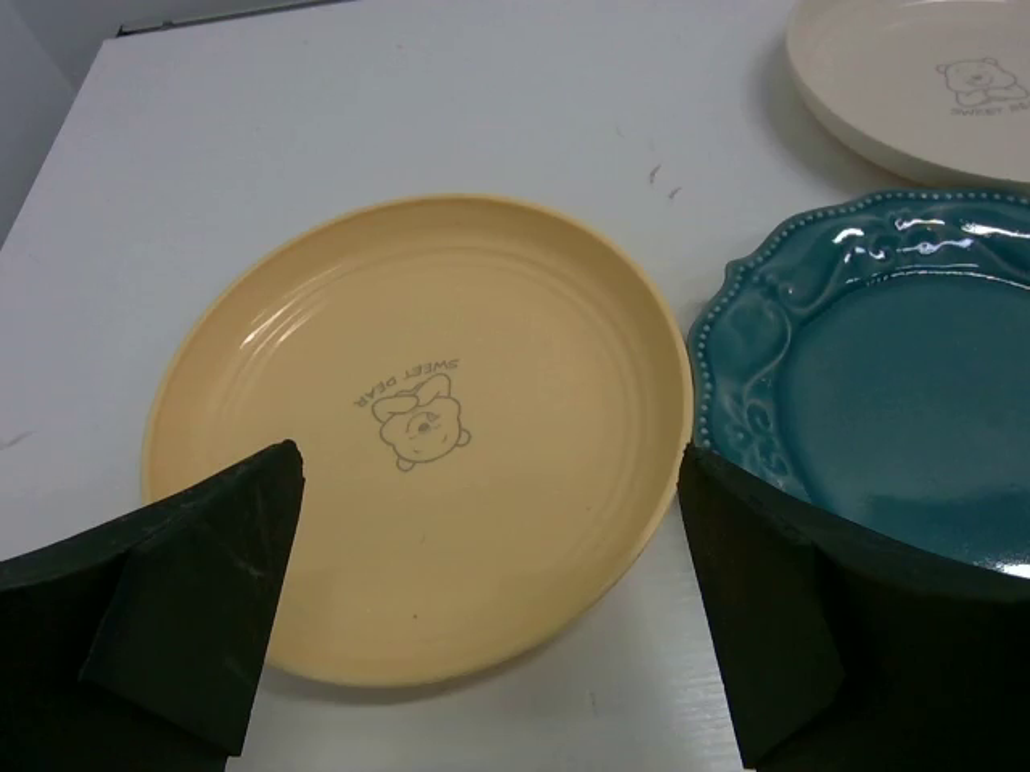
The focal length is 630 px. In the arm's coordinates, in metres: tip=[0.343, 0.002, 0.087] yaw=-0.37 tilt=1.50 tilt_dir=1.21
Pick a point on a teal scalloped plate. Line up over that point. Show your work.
Teal scalloped plate: pixel (902, 370)
Going straight down, the gripper lands at: (527, 576)
Gap right in the picture: about 0.142 m
Gap up in the picture: about 0.068 m
Picture right, in the arm's axes = (cos(yaw), sin(yaw)) = (cos(-0.37), sin(-0.37)) = (0.932, -0.362)
Picture up, in the arm's axes = (-sin(yaw), cos(yaw)) = (0.362, 0.932)
Move = gap right * picture right + gap up * picture up = 0.142 * (0.932, -0.362) + 0.068 * (0.362, 0.932) = (0.157, 0.012) m
New position = tip + move = (0.343, 0.002) + (0.157, 0.012) = (0.500, 0.014) m
Length of the move = sqrt(0.157^2 + 0.012^2) = 0.157 m
Lined up to begin with (within 0.02 m)? 0.157 >= 0.02, so no
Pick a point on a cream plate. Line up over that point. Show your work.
Cream plate: pixel (934, 79)
Going straight down, the gripper lands at: (527, 576)
Gap right in the picture: about 0.215 m
Gap up in the picture: about 0.243 m
Picture right, in the arm's axes = (cos(yaw), sin(yaw)) = (cos(-0.37), sin(-0.37)) = (0.932, -0.362)
Picture up, in the arm's axes = (-sin(yaw), cos(yaw)) = (0.362, 0.932)
Move = gap right * picture right + gap up * picture up = 0.215 * (0.932, -0.362) + 0.243 * (0.362, 0.932) = (0.288, 0.149) m
New position = tip + move = (0.343, 0.002) + (0.288, 0.149) = (0.631, 0.151) m
Length of the move = sqrt(0.288^2 + 0.149^2) = 0.324 m
Lined up to begin with (within 0.02 m)? 0.324 >= 0.02, so no
